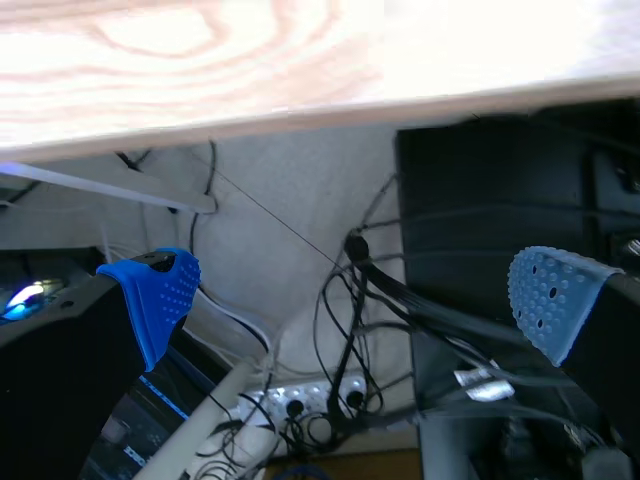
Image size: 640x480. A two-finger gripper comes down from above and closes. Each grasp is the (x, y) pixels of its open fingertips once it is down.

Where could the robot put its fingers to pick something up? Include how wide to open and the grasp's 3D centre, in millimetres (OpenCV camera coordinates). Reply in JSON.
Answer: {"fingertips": [[526, 136], [530, 103]], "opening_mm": 28, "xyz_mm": [174, -109, 330]}

